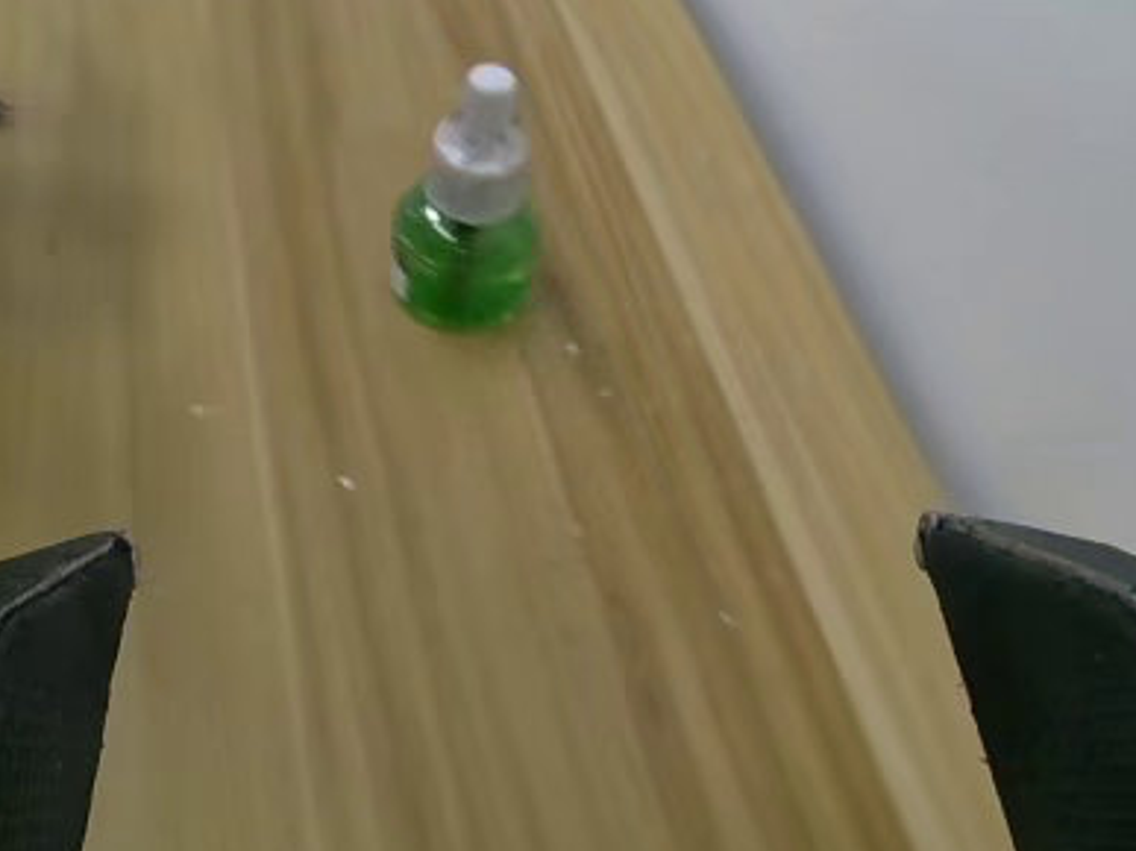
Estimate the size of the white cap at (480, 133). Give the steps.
Real size ~ 4.0 cm
Edges: (474, 221), (485, 66)
Size in the image = sqrt((485 - 474)**2 + (221 - 66)**2) = 155 px
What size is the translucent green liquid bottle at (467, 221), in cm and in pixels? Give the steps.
Real size ~ 7.0 cm
Edges: (461, 330), (476, 70)
Size in the image = sqrt((476 - 461)**2 + (330 - 70)**2) = 260 px
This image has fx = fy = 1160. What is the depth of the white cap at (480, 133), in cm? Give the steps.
Distance from the camera = focal length * real size / size in the image = 1160 * 4.0 / 155 = 29.9 cm
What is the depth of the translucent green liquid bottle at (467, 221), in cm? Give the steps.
Distance from the camera = focal length * real size / size in the image = 1160 * 7.0 / 260 = 31.2 cm
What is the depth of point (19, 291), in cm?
30.9
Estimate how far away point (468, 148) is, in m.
0.305
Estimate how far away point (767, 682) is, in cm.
26.8
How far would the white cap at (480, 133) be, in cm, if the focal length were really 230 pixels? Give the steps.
Distance from the camera = focal length * real size / size in the image = 230 * 4.0 / 155 = 5.9 cm
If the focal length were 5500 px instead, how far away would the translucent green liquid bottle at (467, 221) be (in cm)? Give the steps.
Distance from the camera = focal length * real size / size in the image = 5500 * 7.0 / 260 = 148.1 cm
